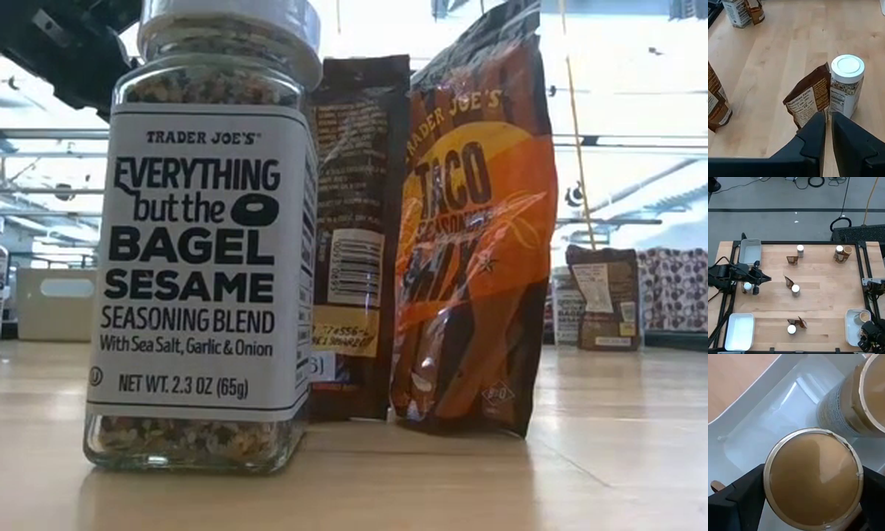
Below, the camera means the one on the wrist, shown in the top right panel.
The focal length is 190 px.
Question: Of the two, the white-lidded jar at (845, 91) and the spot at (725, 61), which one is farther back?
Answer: The spot at (725, 61)

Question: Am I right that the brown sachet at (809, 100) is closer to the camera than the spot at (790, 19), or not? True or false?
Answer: True

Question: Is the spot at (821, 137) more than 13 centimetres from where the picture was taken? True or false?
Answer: False

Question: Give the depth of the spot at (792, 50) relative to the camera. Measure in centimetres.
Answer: About 45.2 centimetres

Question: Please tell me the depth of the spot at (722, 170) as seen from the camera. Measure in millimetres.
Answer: About 35 millimetres

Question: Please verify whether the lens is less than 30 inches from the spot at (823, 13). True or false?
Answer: True

